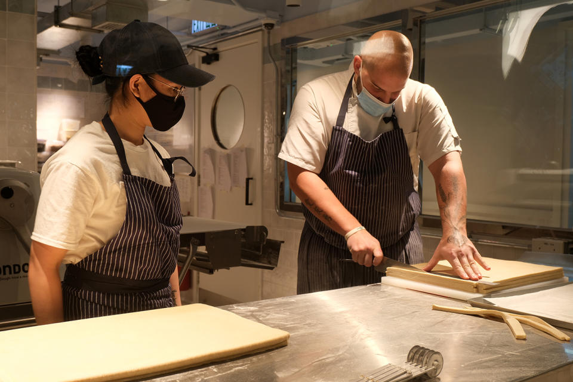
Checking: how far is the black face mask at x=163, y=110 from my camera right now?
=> Its depth is about 2.12 metres.
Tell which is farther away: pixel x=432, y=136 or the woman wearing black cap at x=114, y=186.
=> pixel x=432, y=136
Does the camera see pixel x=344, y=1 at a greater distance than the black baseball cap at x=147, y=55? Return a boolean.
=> True
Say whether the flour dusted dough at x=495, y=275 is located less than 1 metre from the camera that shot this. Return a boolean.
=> False
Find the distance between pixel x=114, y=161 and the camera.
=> Around 2.04 metres.
